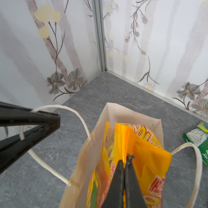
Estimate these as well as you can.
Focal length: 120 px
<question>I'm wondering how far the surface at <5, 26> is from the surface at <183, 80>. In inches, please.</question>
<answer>25.5 in</answer>
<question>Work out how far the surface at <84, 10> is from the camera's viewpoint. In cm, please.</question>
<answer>51.4 cm</answer>
